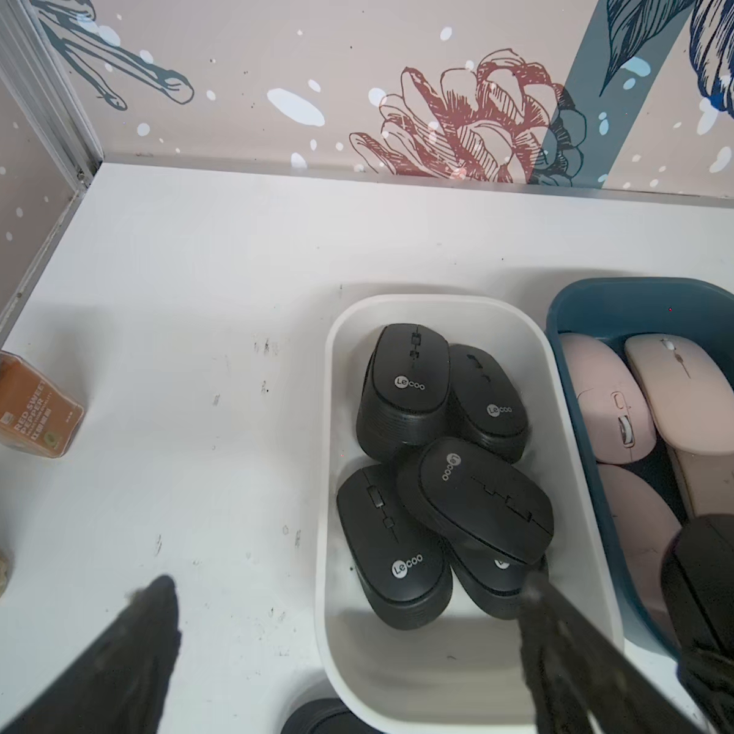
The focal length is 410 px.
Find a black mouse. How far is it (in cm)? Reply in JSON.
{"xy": [407, 375], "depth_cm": 28.3}
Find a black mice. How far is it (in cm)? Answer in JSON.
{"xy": [399, 559], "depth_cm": 25.9}
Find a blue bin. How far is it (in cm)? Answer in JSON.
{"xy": [644, 301], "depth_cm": 33.7}
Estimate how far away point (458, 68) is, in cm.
41.6
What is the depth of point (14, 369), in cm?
26.6
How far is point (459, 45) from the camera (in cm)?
40.1
